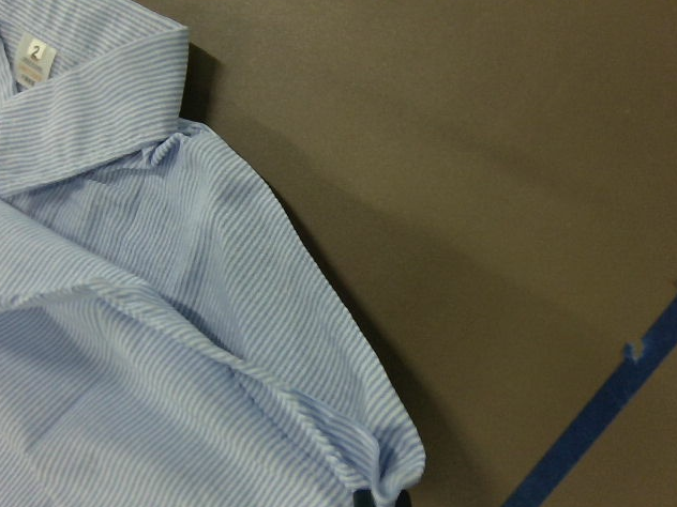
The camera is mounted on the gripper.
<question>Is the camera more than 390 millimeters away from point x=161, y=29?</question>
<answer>No.</answer>
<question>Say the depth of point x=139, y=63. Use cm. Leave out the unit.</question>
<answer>22.1</answer>
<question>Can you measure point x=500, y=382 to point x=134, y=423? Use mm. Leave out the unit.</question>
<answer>149</answer>
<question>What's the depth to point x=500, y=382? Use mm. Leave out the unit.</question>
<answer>190</answer>
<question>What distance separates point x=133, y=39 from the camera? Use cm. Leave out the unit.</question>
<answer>22.5</answer>
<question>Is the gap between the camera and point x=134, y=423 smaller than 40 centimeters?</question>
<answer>Yes.</answer>
